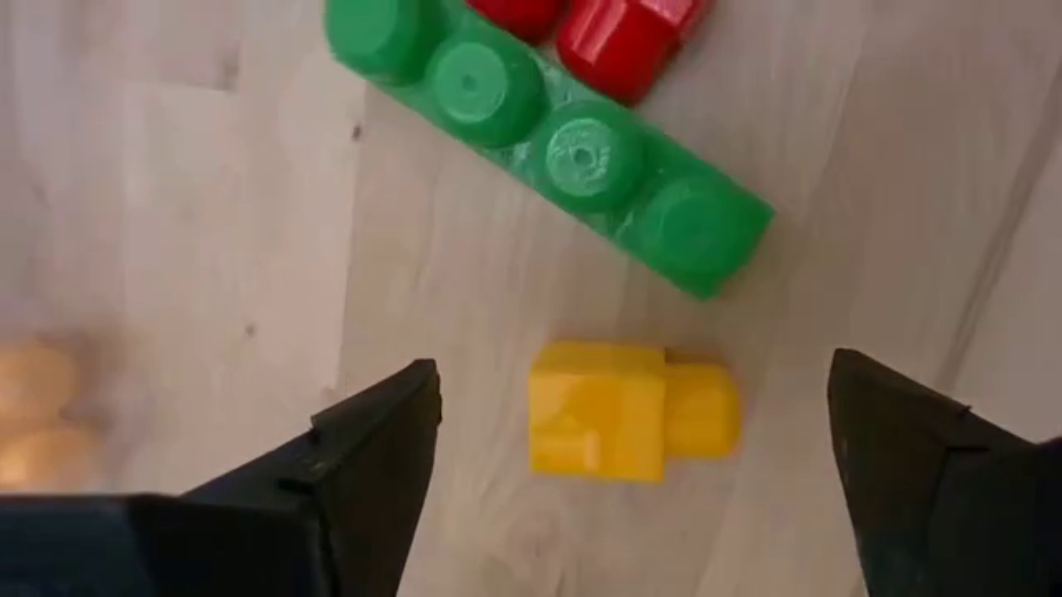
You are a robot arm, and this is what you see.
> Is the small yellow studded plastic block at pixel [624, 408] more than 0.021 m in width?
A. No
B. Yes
B. Yes
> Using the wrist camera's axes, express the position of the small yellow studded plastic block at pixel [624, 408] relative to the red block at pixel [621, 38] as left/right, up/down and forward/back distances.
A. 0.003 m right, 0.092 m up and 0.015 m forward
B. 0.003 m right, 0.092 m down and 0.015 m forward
B. 0.003 m right, 0.092 m down and 0.015 m forward
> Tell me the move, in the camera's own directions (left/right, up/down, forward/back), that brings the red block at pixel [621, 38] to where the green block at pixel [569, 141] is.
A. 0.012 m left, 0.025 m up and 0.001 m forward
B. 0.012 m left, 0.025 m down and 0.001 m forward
B. 0.012 m left, 0.025 m down and 0.001 m forward
